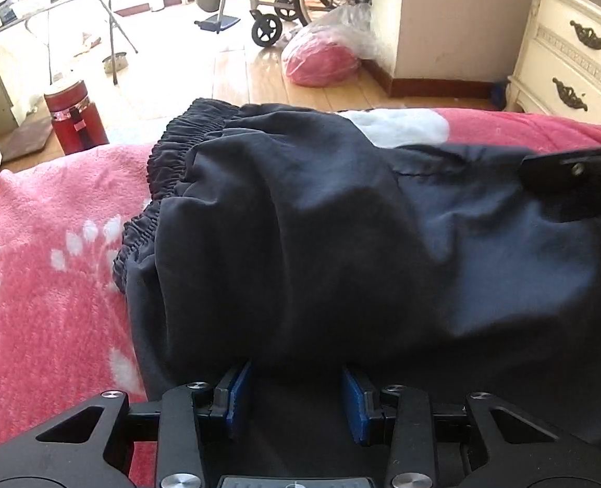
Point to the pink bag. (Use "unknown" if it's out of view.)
column 321, row 61
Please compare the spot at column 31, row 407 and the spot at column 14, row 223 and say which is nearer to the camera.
spot at column 31, row 407
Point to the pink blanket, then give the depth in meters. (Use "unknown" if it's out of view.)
column 9, row 301, 0.18 m
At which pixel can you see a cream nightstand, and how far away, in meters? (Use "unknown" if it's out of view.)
column 592, row 56, 0.65 m
